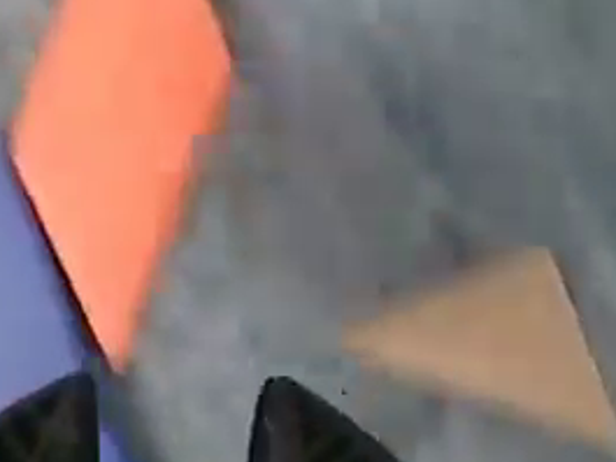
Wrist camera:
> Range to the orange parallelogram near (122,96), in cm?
roughly 15.0 cm
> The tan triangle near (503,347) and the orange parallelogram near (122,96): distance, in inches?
roughly 2.8 in
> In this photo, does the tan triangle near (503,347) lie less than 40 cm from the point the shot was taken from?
yes
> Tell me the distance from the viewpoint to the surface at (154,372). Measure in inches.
roughly 6.6 in
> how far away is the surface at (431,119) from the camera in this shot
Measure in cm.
roughly 16.5 cm
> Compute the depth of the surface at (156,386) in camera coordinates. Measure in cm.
roughly 16.8 cm
